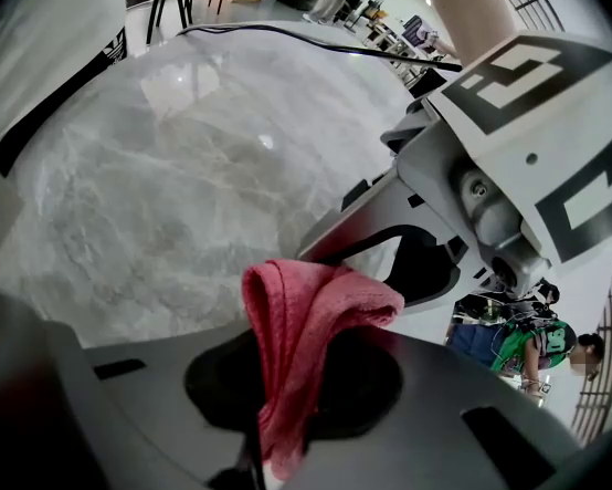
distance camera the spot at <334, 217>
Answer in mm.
99 mm.
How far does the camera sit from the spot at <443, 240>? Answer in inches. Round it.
3 in.
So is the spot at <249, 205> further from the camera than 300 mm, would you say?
Nope.
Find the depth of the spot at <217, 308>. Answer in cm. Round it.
11 cm.
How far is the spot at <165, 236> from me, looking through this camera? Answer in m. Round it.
0.10 m.
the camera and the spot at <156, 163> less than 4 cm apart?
Nope.
